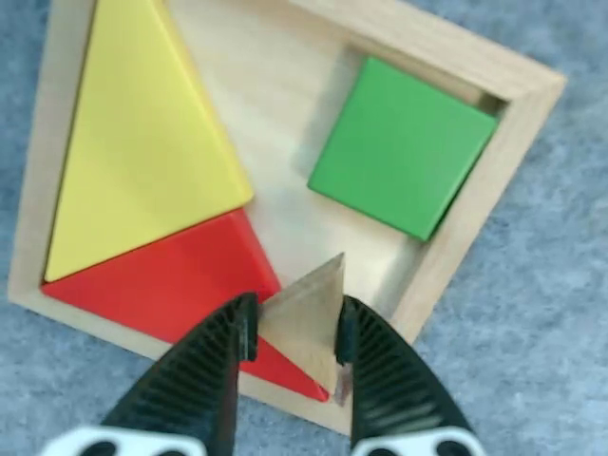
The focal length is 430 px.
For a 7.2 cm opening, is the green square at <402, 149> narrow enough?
Yes
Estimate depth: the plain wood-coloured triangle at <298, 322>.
11.6 cm from the camera.
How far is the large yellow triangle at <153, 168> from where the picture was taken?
About 11.5 cm from the camera.
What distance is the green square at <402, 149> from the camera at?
Maybe 10.6 cm.
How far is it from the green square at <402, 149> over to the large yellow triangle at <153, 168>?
Somewhere around 6.5 cm.
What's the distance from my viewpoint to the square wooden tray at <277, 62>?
Roughly 11.0 cm from the viewpoint.
